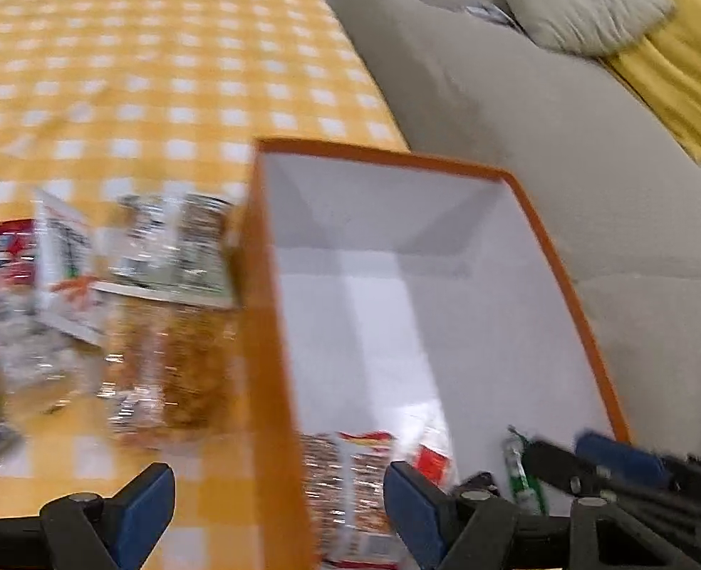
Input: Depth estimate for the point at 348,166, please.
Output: Somewhere near 389 mm.
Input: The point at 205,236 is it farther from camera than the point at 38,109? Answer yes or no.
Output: no
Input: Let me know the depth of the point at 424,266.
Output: Maybe 481 mm.
